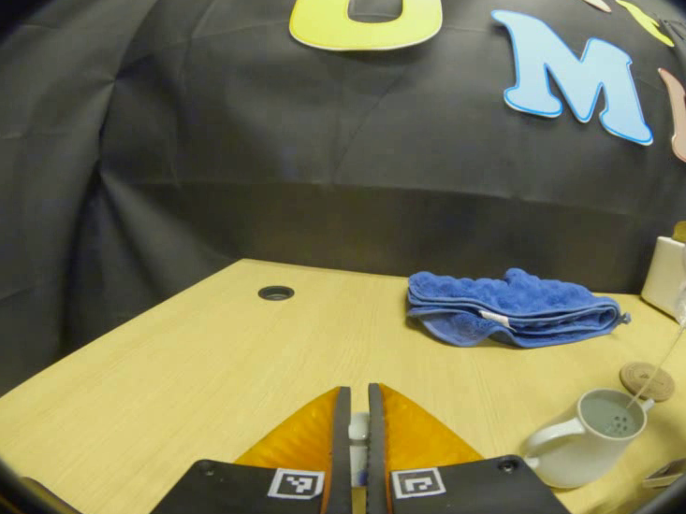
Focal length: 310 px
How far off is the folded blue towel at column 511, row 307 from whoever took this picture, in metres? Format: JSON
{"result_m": 0.372}
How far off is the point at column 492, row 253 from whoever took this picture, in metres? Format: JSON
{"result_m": 0.518}
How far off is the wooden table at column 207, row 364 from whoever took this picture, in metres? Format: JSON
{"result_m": 0.268}
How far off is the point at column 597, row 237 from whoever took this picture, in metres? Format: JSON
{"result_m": 0.450}
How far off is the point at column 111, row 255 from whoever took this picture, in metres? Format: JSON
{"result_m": 0.541}
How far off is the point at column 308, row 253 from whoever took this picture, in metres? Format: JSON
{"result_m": 0.597}
